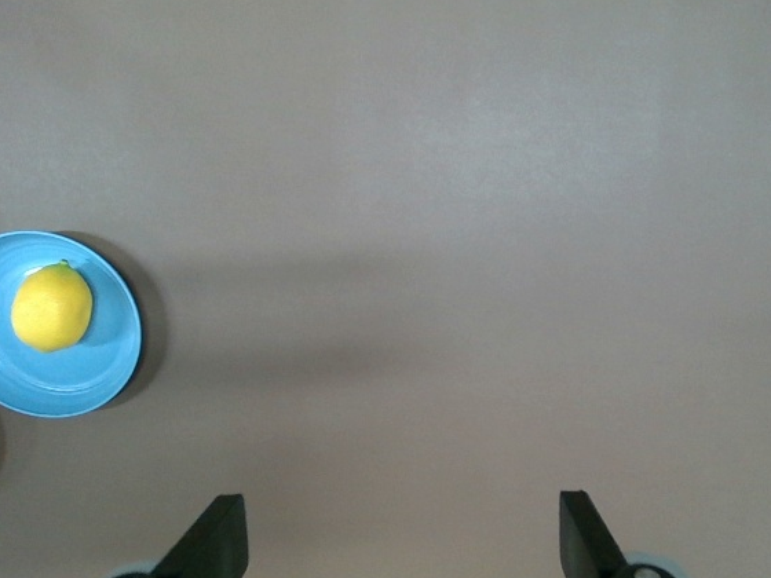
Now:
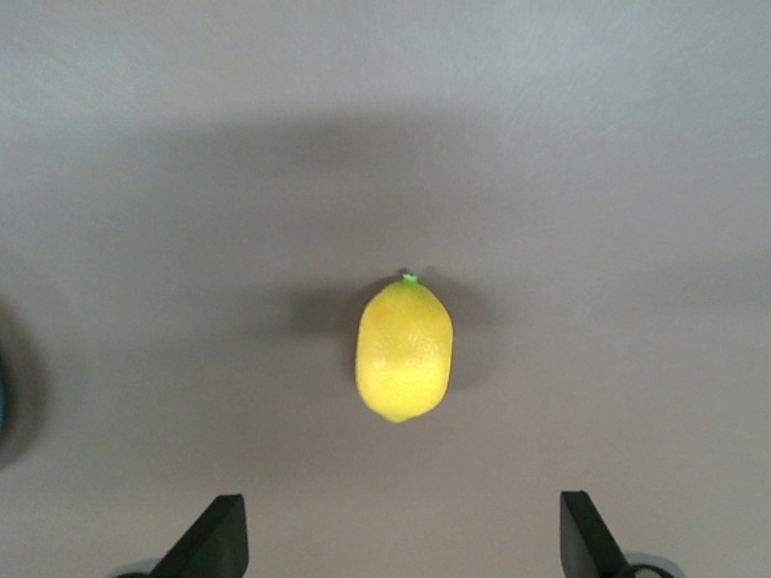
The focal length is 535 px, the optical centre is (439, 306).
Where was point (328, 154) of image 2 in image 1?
[372, 180]
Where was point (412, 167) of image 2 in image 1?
[422, 187]
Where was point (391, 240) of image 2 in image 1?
[408, 232]
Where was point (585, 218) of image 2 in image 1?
[526, 219]
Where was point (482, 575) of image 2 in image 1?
[466, 486]
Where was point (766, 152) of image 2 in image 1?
[629, 181]
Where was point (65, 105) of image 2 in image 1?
[217, 148]
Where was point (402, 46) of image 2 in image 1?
[418, 119]
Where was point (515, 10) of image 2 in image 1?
[481, 101]
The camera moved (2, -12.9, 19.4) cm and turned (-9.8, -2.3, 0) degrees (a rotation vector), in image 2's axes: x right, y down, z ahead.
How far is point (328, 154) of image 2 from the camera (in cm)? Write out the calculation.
Match in image 1: (372, 180)
Lens distortion: small
Without the rotation = (372, 180) rotated by (9.8, 2.3, 0) degrees = (391, 79)
Parallax in y = 79 - 154 = -75 px
Pixels from centre = 79 - 306 = -227 px
Depth = (focal length * move down - pixels from centre * move ahead) / parallax = (535 * (-12.9) - (-227) * 19.4) / (-75) = (-6901.5 - (-4403.8)) / (-75) = -2497.7 / (-75) = 33.3 cm
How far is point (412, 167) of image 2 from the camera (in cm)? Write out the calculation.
Match in image 1: (422, 187)
Lens distortion: small
Without the rotation = (422, 187) rotated by (9.8, 2.3, 0) degrees = (443, 86)
Parallax in y = 86 - 167 = -81 px
Pixels from centre = 86 - 306 = -220 px
Depth = (focal length * move down - pixels from centre * move ahead) / parallax = (535 * (-12.9) - (-220) * 19.4) / (-81) = (-6901.5 - (-4268)) / (-81) = -2633.5 / (-81) = 32.5 cm
